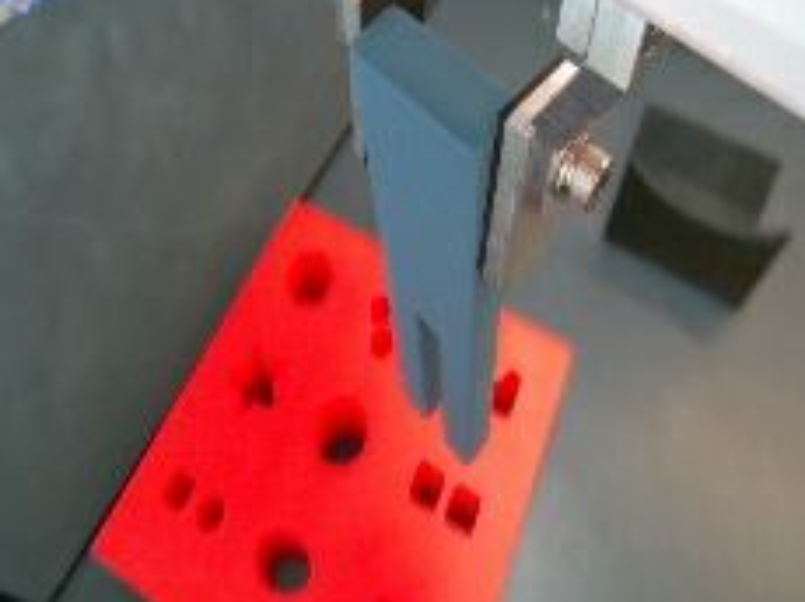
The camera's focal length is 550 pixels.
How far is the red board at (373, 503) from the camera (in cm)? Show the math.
Actual span ~ 22.6 cm
Opposite edges: (179, 400), (507, 575)
Span in the image = sqrt((507 - 179)**2 + (575 - 400)**2) = 372 px
Depth = focal length * actual span / span in the image = 550 * 22.6 / 372 = 33.4 cm
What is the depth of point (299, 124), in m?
0.49
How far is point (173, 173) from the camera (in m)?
0.41
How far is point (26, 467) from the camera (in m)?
0.35
